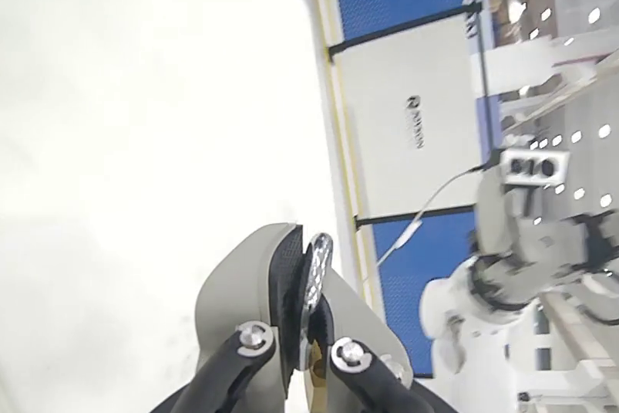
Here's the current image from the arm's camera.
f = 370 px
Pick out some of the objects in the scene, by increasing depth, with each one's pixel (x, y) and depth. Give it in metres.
- white barrier panel: [409, 99], 2.867 m
- blue barrier panel: [441, 243], 3.136 m

